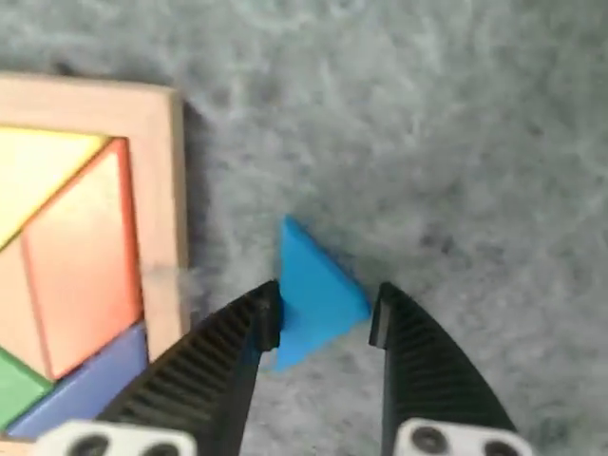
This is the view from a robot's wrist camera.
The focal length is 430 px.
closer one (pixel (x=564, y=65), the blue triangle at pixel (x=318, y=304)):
pixel (x=564, y=65)
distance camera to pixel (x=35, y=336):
11.7 cm
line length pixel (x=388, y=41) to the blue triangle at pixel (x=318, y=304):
6.4 cm
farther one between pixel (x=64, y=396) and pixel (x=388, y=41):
pixel (x=64, y=396)
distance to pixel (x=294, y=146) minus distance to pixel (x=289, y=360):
-2.2 cm
